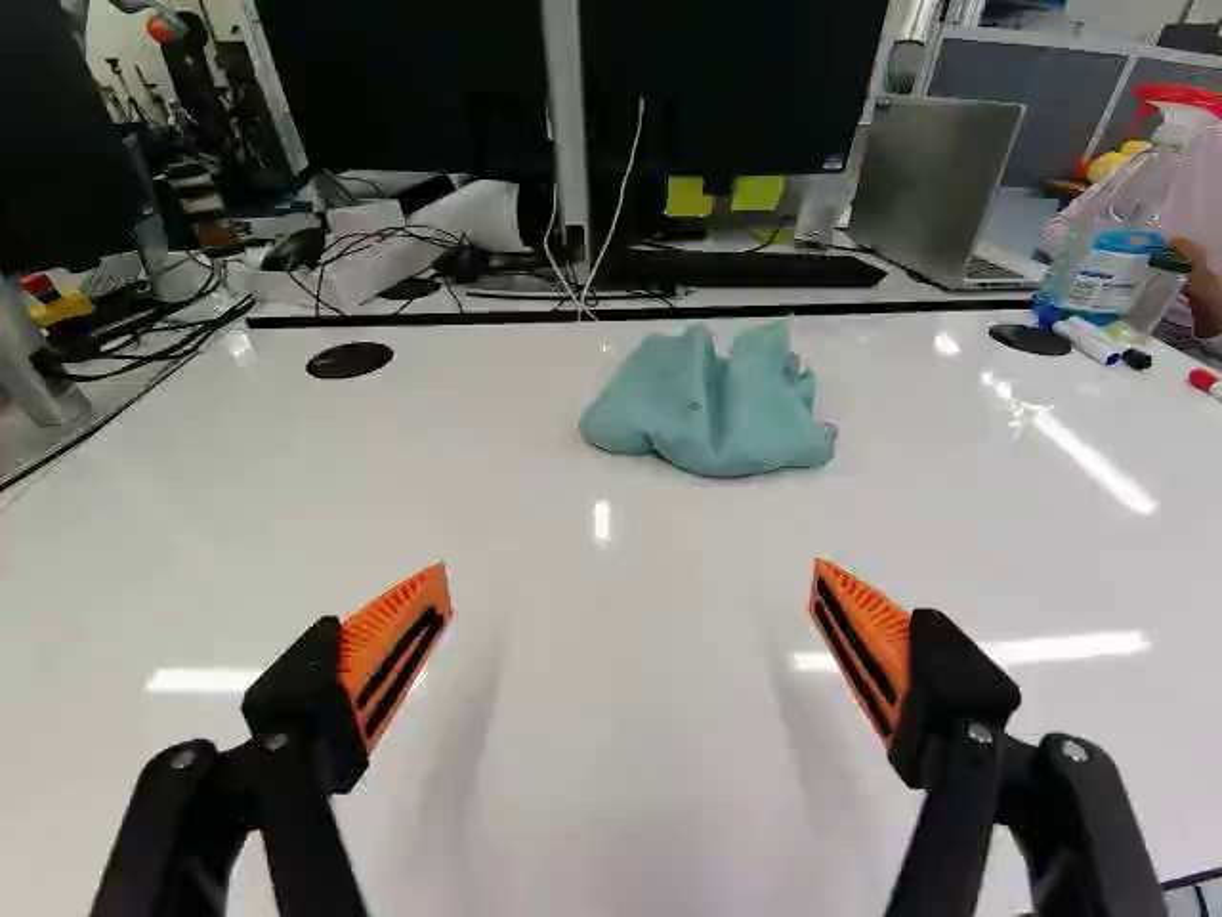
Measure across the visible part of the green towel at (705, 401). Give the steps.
Physical size ≈ 21.7 cm
Edge pixels: (587, 407), (816, 396)
Size in the image = √((816 - 587)² + (407 - 396)²) = 229 px
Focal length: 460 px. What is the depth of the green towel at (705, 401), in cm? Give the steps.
Depth = focal length · physical size / size in the image = 460 · 21.7 / 229 = 43.6 cm
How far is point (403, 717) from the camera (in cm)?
21.7
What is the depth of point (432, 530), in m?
0.307
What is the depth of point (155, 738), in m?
0.200
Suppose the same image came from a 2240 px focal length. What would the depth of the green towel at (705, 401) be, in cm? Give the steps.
Depth = focal length · physical size / size in the image = 2240 · 21.7 / 229 = 212.3 cm
